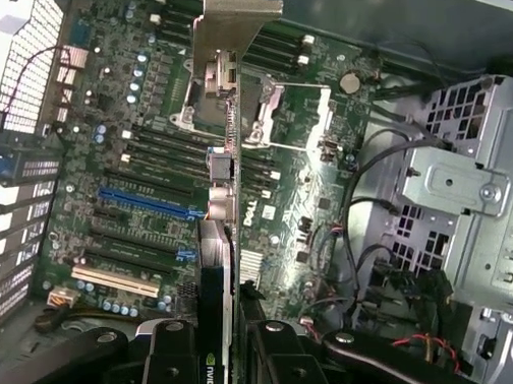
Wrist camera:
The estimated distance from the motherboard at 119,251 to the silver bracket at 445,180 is 299 millimeters.
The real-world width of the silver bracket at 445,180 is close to 48 millimeters.
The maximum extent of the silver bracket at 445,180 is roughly 86 millimeters.
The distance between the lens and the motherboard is 400 millimeters.
